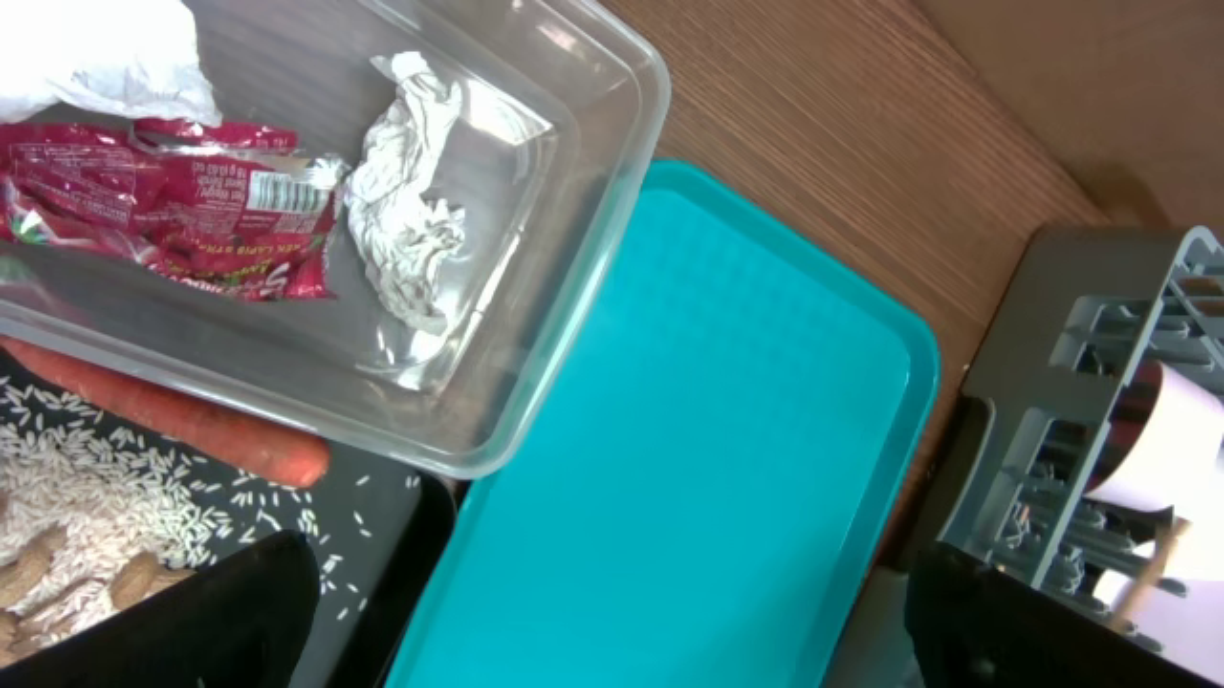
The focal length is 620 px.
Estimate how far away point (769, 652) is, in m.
0.441
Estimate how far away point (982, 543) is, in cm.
43.7
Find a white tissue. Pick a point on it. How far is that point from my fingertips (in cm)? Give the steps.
Where the fingertips would meet: pixel (607, 565), depth ≈ 9.5 cm
White tissue: pixel (406, 228), depth ≈ 28.3 cm
Ahead = object depth - fingertip depth = 28.3 - 9.5 = 18.8 cm
Right of the fingertips ≈ -9.4 cm
Down from the fingertips ≈ -8.7 cm
Distance = √(ahead² + right² + down²) = √(18.8² + (-9.4)² + (-8.7)²) = 22.7 cm
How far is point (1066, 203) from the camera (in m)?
0.532
